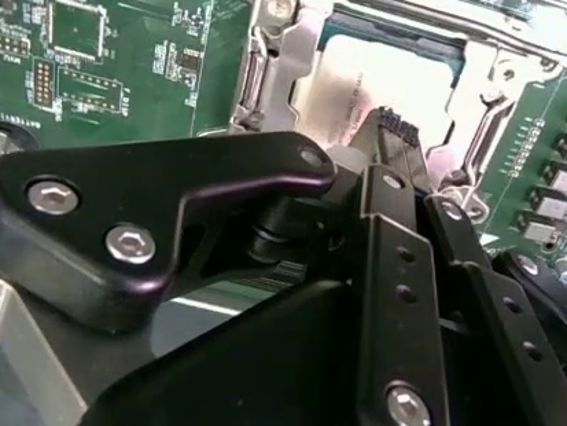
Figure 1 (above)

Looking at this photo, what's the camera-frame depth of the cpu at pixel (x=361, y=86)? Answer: 15.7 cm
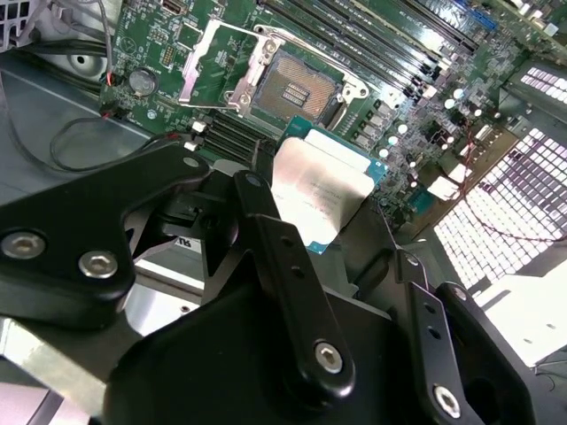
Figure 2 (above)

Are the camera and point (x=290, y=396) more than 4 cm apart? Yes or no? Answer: yes
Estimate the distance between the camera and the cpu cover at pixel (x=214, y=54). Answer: 27.1 cm
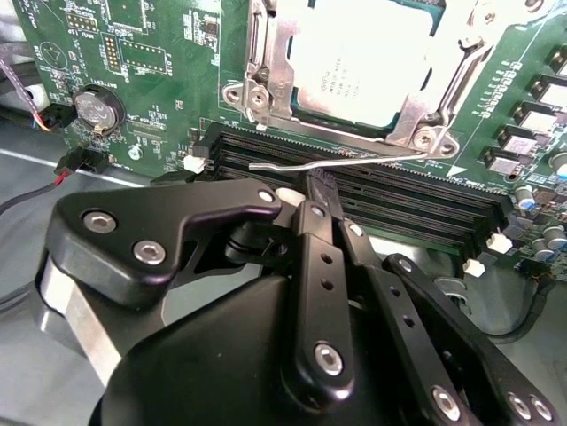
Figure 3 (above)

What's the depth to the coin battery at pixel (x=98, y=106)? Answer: 16.3 cm
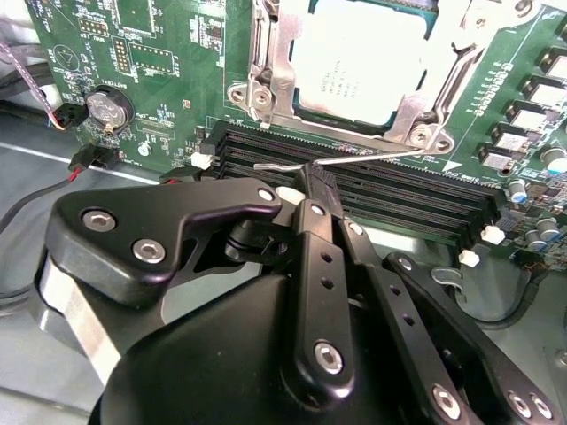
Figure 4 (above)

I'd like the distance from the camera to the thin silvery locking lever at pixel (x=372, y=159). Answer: 16.3 cm
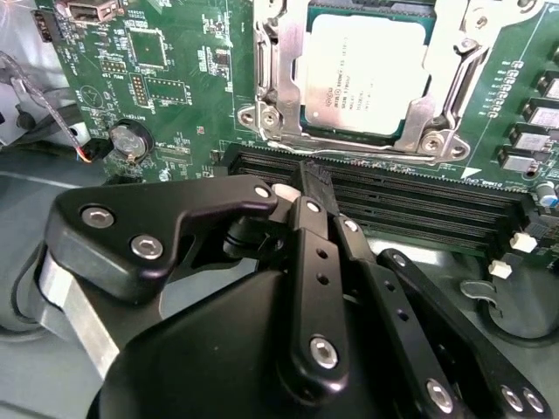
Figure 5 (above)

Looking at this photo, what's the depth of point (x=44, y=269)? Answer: 7.3 cm
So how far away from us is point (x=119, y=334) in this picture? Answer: 6.4 cm
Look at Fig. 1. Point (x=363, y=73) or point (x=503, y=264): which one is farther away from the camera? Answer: point (x=363, y=73)
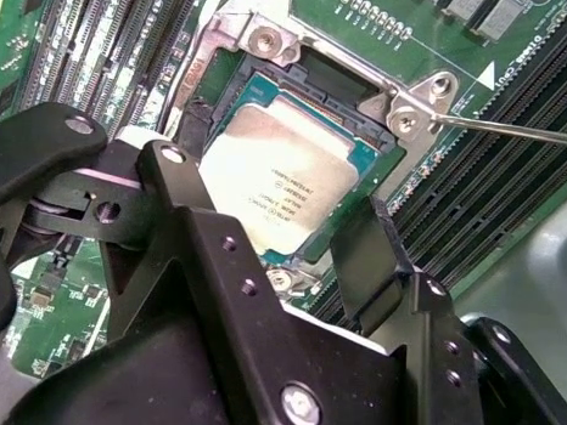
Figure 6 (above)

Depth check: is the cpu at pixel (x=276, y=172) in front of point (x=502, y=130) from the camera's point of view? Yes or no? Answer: no
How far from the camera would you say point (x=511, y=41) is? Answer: 13.5 cm
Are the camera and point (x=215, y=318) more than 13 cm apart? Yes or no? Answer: no
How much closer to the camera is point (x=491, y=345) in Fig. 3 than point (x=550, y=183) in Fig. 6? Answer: 6.5 cm
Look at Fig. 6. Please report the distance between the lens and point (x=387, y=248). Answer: 13.2 cm
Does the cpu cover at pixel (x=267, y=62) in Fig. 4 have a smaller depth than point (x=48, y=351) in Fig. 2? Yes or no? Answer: no
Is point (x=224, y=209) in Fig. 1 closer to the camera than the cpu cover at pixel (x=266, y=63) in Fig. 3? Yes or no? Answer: yes
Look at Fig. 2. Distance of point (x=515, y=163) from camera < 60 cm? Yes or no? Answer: yes
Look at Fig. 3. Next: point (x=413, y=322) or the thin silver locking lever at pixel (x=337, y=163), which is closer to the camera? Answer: point (x=413, y=322)
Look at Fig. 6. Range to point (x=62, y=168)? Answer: 9.1 cm
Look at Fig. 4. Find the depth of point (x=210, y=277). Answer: 17.5 cm
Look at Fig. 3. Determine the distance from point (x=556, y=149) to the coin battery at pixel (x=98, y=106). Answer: 19.9 cm
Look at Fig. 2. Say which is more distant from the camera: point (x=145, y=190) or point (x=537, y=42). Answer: point (x=537, y=42)
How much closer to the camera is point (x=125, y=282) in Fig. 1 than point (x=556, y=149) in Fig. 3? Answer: 6.7 cm
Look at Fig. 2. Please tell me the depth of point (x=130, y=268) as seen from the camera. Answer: 6.6 cm
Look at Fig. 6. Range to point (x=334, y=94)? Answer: 13.8 cm
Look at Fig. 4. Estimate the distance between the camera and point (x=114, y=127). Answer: 18.1 cm
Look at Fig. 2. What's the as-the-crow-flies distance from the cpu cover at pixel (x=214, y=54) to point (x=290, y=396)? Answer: 26.6 cm
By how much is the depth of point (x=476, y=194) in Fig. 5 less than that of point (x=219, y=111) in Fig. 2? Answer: 14.1 cm
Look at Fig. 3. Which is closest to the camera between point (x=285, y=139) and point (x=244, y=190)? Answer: point (x=244, y=190)
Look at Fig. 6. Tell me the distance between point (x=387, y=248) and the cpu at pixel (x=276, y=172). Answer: 3.9 cm
